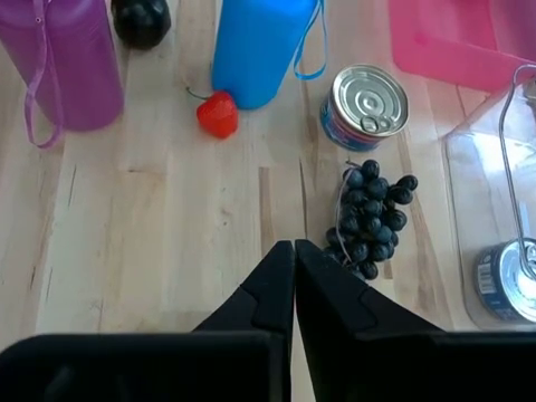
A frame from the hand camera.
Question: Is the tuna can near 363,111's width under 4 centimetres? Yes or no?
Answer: no

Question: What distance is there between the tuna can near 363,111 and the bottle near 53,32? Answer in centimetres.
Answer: 27.2 centimetres

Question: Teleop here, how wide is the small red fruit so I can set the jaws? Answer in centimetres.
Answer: 3.7 centimetres

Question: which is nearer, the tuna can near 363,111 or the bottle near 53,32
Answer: the bottle

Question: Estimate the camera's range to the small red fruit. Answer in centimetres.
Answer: 33.7 centimetres

